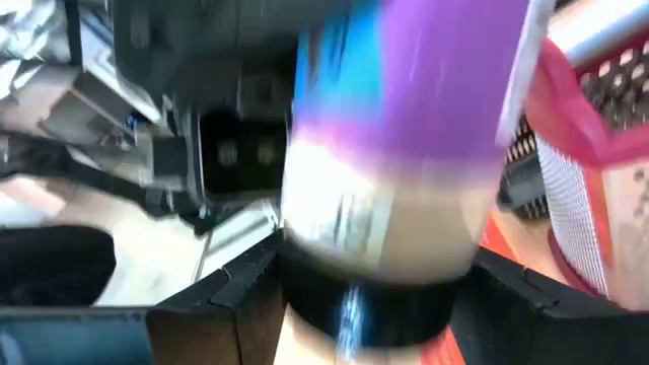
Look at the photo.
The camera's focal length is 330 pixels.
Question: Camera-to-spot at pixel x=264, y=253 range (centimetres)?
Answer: 8.3

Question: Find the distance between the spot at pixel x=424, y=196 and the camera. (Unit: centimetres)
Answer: 6.4

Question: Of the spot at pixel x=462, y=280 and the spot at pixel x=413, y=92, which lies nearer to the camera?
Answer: spot at pixel x=413, y=92

